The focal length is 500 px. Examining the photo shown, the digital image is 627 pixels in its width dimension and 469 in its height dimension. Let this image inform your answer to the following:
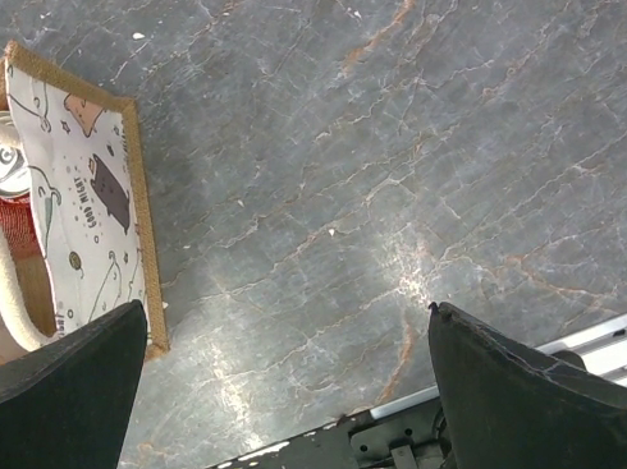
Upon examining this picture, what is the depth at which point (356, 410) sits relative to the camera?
0.420 metres

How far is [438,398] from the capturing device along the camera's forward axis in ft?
1.357

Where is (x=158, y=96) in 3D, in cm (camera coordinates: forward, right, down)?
(41.6, -12.9, -11.4)

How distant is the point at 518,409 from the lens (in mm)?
91

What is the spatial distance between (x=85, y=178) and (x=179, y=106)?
0.400 ft

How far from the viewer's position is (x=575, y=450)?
7.3cm

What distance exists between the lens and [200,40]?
41.2 cm

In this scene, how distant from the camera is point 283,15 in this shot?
1.337 feet

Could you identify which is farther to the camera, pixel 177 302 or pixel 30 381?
pixel 177 302

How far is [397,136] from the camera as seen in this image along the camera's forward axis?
1.336 ft

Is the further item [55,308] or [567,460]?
[55,308]

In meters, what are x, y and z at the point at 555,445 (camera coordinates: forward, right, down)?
(0.079, 0.039, 0.034)

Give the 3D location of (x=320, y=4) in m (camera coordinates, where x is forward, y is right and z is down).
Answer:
(0.406, 0.005, -0.182)

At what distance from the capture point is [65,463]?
91 millimetres

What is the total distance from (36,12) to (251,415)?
0.389 meters

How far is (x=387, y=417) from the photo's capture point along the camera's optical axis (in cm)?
41.7

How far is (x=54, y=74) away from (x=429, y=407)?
0.371 meters

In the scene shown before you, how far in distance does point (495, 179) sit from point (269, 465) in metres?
0.308

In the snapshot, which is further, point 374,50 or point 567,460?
point 374,50

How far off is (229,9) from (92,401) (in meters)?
0.375

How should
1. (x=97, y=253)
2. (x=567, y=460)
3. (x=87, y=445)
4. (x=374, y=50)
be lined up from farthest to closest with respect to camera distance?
1. (x=374, y=50)
2. (x=97, y=253)
3. (x=87, y=445)
4. (x=567, y=460)

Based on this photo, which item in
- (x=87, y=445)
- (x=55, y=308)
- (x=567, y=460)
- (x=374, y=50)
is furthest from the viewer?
(x=374, y=50)

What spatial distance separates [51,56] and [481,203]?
377 millimetres
